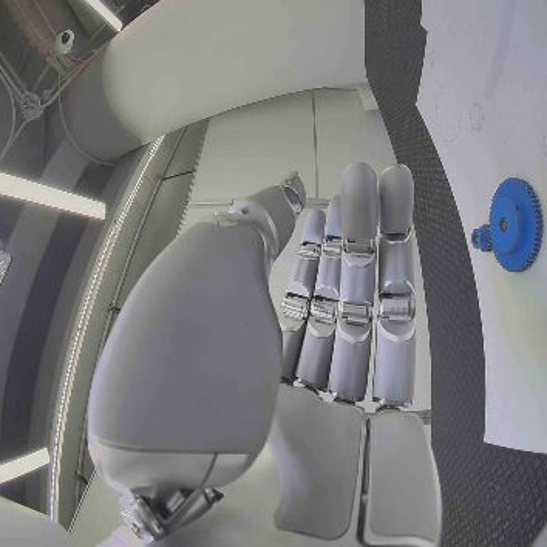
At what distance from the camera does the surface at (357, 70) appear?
97.7 cm
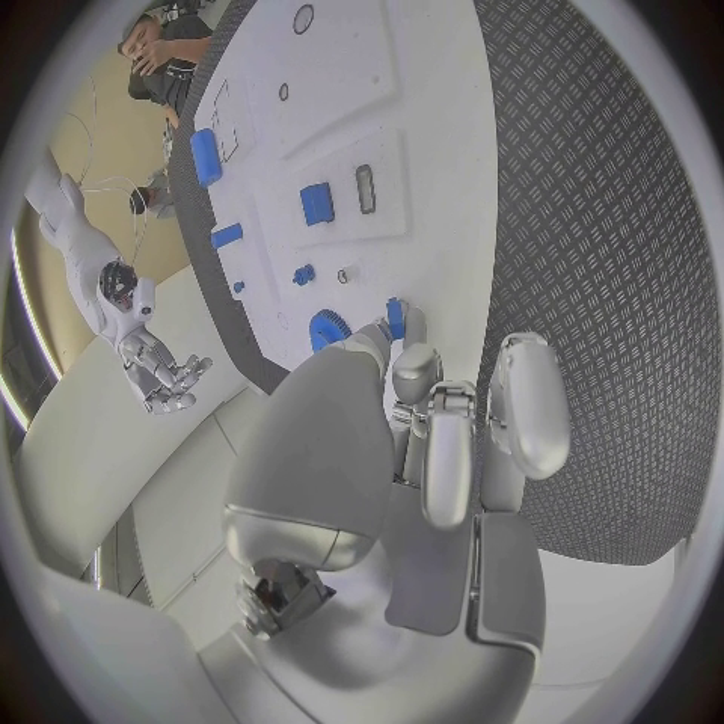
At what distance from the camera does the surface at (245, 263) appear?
23.6 cm
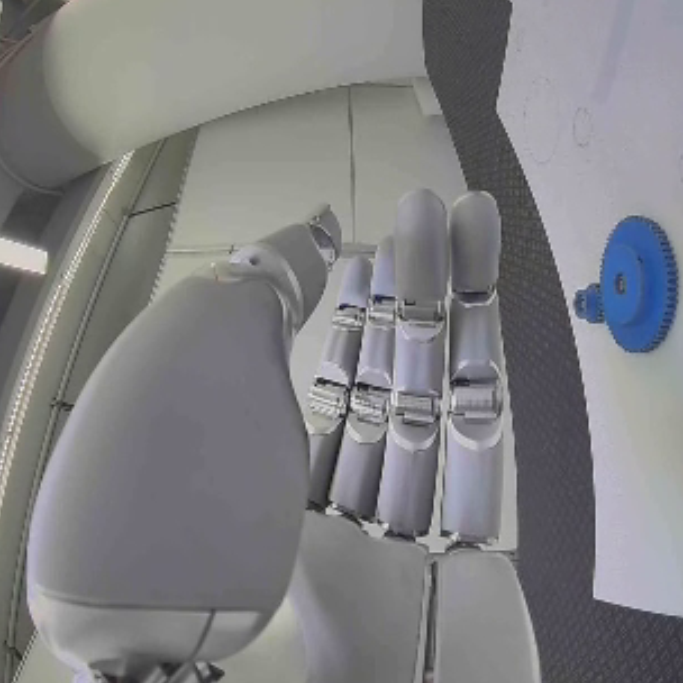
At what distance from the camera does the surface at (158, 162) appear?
194.3 cm
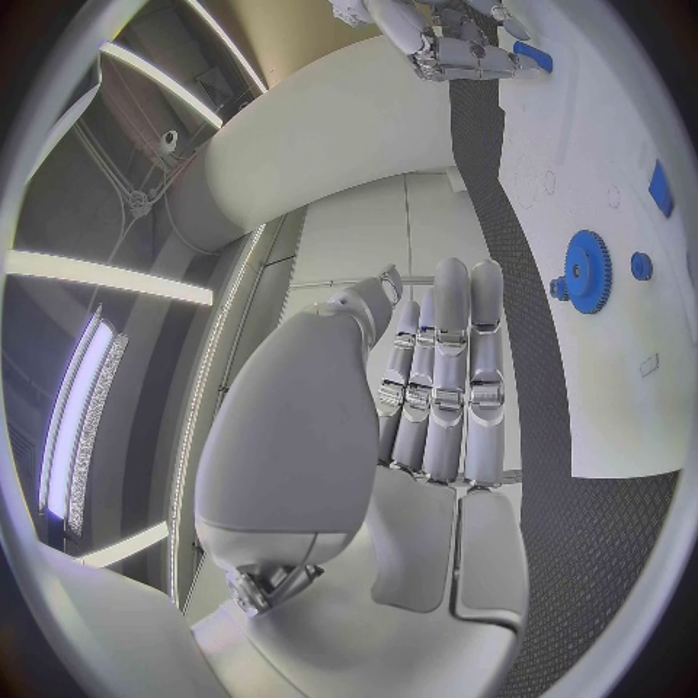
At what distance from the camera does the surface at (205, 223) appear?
136.6 cm
